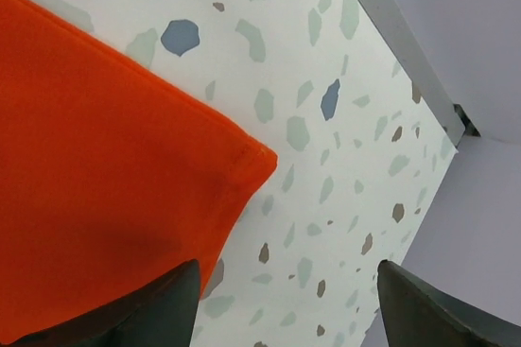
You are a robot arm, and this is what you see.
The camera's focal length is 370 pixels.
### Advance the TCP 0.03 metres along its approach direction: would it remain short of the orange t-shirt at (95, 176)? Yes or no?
no

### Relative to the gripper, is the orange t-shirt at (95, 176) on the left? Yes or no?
yes

